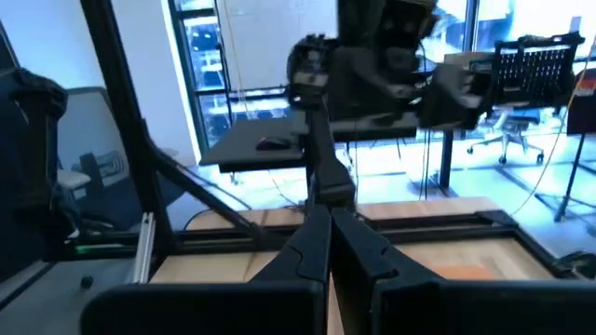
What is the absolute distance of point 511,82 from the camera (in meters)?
1.95

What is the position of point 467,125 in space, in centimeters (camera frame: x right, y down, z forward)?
(15.2, -4.0, 28.0)

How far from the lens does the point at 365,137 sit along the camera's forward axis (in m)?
1.02

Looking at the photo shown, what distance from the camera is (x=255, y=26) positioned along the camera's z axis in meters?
2.91

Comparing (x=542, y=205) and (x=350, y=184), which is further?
(x=542, y=205)

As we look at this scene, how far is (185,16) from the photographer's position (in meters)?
3.33

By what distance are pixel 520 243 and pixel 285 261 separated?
2.258ft

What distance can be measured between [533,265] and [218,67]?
3.55 meters

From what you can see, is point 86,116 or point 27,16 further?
point 27,16

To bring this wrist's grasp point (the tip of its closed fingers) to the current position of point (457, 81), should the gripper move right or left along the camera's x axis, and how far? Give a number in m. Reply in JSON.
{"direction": "right", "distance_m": 0.120}

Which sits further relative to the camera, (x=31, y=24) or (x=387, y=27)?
(x=31, y=24)

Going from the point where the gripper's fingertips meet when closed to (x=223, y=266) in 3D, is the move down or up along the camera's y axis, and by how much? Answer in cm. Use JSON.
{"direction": "down", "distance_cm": 18.0}

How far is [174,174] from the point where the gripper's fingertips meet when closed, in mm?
542

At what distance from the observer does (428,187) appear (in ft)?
8.73

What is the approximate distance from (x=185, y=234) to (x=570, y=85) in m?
2.44

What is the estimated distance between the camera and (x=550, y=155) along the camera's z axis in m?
2.83

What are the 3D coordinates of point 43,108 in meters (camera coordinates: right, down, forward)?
(-0.516, -0.117, 0.592)

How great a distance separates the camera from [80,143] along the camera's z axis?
1719 mm

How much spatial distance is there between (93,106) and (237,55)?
157.3cm

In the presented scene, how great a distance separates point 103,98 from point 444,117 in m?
2.06

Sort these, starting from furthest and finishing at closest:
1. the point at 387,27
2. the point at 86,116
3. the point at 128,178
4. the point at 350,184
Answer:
the point at 128,178 > the point at 86,116 > the point at 350,184 > the point at 387,27

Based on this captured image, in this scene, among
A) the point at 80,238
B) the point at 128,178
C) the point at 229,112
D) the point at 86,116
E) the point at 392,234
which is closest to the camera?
the point at 392,234

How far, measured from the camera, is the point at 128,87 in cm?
52.7

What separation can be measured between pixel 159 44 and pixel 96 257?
3175mm

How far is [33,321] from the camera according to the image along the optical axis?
1.61 meters

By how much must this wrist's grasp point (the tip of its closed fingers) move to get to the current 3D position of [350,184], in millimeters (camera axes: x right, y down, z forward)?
(78, 14, 466)

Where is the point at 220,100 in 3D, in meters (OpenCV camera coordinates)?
(-1.011, -0.804, 3.646)
